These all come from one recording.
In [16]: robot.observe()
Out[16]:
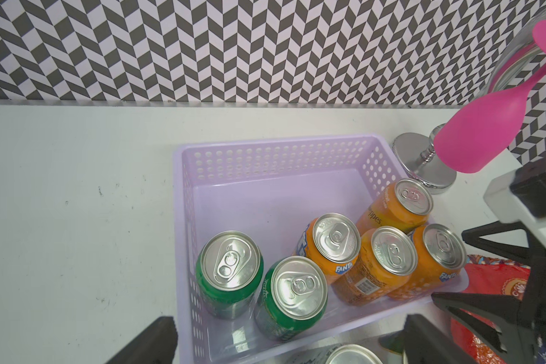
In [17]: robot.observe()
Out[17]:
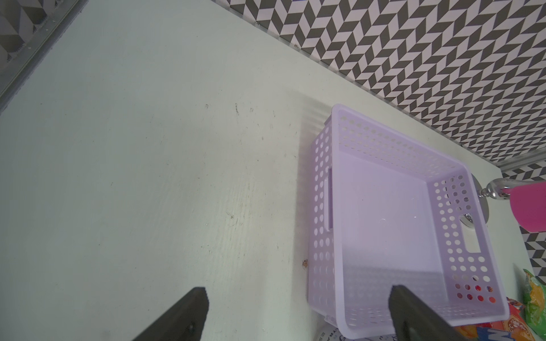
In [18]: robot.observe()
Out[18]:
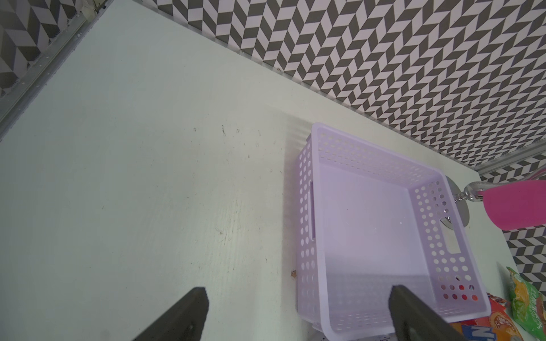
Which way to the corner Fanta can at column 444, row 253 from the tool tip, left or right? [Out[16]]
Hmm, right.

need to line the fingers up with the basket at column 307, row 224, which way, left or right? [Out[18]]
Right, no doubt.

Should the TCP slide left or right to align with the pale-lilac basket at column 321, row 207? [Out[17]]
Right.

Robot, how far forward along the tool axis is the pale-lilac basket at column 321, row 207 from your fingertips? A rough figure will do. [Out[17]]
15 cm or so.

